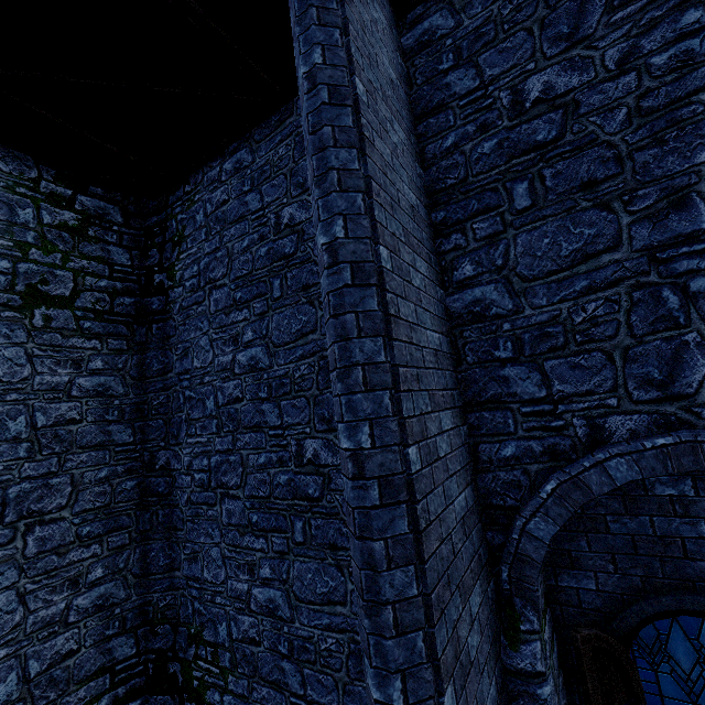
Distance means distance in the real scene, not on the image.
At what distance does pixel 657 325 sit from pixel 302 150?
5.00m

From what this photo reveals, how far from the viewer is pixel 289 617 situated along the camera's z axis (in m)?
4.82

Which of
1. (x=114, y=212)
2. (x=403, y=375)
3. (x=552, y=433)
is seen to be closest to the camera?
(x=403, y=375)

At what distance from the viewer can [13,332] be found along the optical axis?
552 centimetres

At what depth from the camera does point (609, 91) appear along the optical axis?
10.9ft

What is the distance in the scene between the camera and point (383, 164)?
10.1ft

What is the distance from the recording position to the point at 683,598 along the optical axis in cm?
320

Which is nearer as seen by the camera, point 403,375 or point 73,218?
point 403,375

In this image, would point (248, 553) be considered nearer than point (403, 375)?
No

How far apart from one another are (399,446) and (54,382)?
6.29 metres

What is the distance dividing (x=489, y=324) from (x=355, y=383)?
2.01m

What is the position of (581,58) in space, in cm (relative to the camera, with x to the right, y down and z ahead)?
(225, -289, 346)

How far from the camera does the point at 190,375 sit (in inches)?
254

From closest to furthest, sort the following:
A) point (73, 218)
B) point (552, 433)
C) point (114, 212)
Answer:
point (552, 433), point (73, 218), point (114, 212)

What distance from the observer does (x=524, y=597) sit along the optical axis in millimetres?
3299

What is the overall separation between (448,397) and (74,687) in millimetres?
7199

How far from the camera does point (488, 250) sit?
3.79 metres

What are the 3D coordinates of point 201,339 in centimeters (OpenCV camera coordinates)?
(-273, -23, 635)

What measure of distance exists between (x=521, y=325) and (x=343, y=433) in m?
2.26

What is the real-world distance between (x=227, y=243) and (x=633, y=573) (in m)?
6.96

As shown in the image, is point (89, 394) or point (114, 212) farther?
point (114, 212)

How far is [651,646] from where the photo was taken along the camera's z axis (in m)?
5.08

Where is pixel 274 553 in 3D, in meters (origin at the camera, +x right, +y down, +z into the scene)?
(-1.11, 2.87, 5.04)
